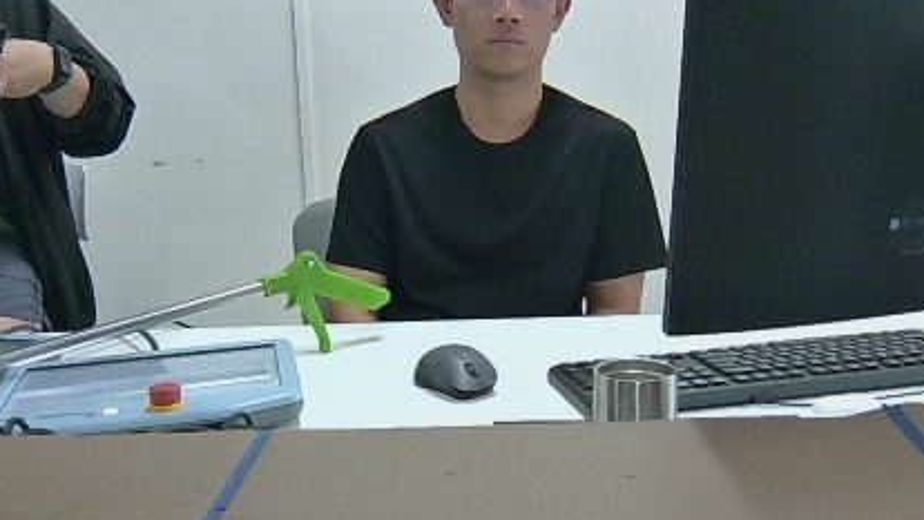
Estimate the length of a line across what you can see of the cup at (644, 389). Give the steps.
True size ≈ 5.5 cm
Endpoints: (592, 389), (675, 389)
Size in pixels = 675 − 592 = 83 px
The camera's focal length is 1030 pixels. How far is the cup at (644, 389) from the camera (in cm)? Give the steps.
Distance from the camera = focal length × true size / size in pixels = 1030 × 5.5 / 83 = 68.3 cm
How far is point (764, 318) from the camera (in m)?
0.745
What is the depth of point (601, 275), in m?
1.552
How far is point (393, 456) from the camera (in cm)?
62.1
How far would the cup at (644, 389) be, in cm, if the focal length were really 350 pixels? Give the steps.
Distance from the camera = focal length × true size / size in pixels = 350 × 5.5 / 83 = 23.2 cm
